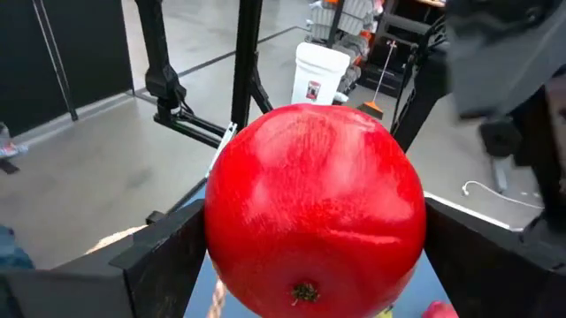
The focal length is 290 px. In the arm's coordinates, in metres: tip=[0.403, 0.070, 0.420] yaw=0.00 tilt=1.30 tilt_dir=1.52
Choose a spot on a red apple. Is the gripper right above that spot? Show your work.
Red apple: pixel (315, 222)
Going straight down, the gripper lands at: (311, 209)
Offset right in the image: about -0.006 m
Offset up in the image: about -0.026 m
Image right, in the arm's axes = (cos(yaw), sin(yaw)) = (cos(0.00), sin(0.00)) = (1.000, 0.000)
Image up, in the arm's axes = (-sin(yaw), cos(yaw)) = (0.000, 1.000)
Move = offset right * image right + offset up * image up = -0.006 * (1.000, 0.000) + (-0.026) * (0.000, 1.000) = (-0.006, -0.026) m
Goal = tip + move = (0.403, 0.070) + (-0.006, -0.026) = (0.397, 0.044) m
Distance to move = sqrt((-0.006)^2 + (-0.026)^2) = 0.027 m
Lined up (within 0.02 m)? 0.027 >= 0.02, so no
